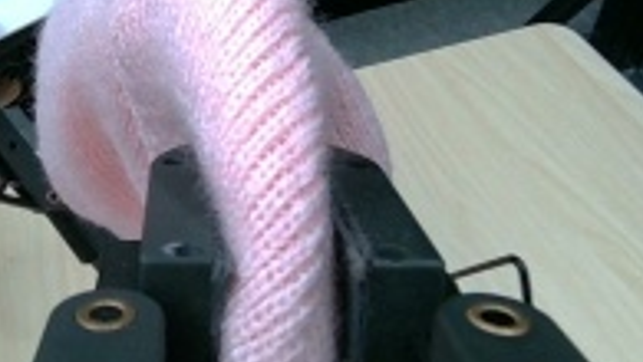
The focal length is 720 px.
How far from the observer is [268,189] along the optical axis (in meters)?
0.081

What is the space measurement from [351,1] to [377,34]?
17.3 centimetres

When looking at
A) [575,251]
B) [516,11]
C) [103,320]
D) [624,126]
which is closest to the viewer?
[103,320]

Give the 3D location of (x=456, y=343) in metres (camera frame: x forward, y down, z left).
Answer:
(0.072, 0.015, -0.012)

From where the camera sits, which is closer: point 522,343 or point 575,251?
point 522,343

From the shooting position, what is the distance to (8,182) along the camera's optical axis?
239 millimetres

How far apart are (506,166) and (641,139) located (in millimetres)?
103

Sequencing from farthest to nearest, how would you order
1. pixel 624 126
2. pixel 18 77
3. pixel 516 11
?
pixel 516 11, pixel 624 126, pixel 18 77

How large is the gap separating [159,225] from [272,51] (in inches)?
0.96

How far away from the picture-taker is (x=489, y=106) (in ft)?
1.938

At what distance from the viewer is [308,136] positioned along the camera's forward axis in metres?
0.083

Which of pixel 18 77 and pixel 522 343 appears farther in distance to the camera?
pixel 18 77

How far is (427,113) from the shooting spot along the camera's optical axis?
58.3cm

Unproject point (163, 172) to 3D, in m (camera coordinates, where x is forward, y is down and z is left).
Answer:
(0.096, -0.001, 0.022)

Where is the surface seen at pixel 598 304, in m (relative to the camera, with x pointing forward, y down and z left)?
(0.477, 0.074, -0.165)

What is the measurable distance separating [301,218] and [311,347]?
1.4 cm

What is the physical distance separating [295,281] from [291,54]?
1.03 inches

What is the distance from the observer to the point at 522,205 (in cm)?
52.6

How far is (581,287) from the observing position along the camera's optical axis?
485 millimetres

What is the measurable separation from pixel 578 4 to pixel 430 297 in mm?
1530

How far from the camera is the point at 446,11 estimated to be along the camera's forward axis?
1593 millimetres

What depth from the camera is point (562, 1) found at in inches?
58.63

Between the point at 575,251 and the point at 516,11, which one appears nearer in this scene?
the point at 575,251
